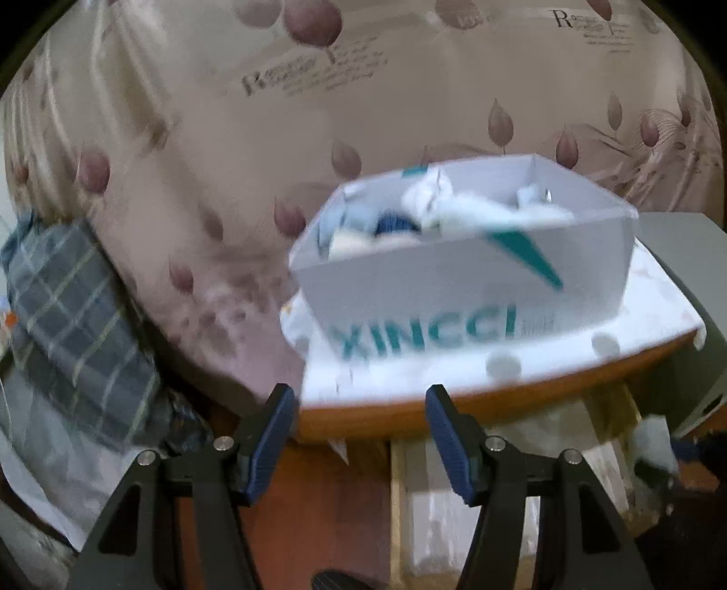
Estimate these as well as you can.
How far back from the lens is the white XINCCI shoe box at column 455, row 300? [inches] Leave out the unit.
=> 7.8
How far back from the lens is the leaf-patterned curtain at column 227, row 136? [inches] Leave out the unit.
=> 15.2
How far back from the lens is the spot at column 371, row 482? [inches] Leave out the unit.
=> 23.2
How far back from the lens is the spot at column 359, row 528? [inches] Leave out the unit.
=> 19.7
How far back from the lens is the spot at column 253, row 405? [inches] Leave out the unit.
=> 25.4
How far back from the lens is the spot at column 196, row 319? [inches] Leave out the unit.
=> 22.5
